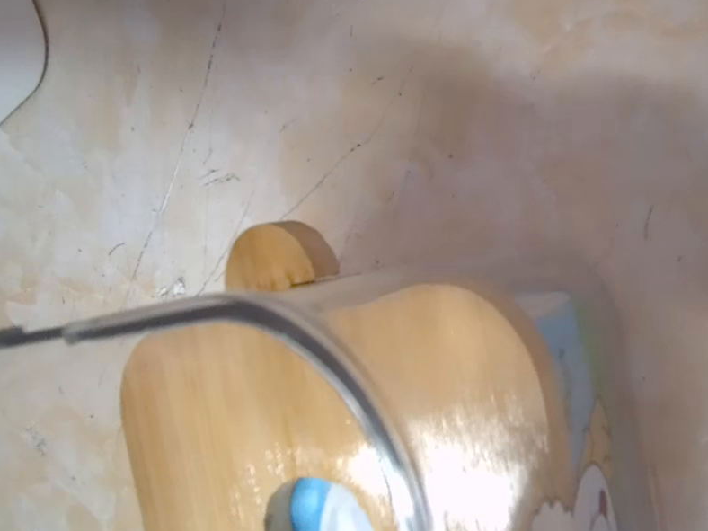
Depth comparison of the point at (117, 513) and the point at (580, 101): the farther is the point at (117, 513).
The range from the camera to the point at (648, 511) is 0.152m.
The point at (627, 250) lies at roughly 0.148m from the camera.
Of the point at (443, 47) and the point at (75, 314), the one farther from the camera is the point at (75, 314).
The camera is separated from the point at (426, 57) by 0.179m.
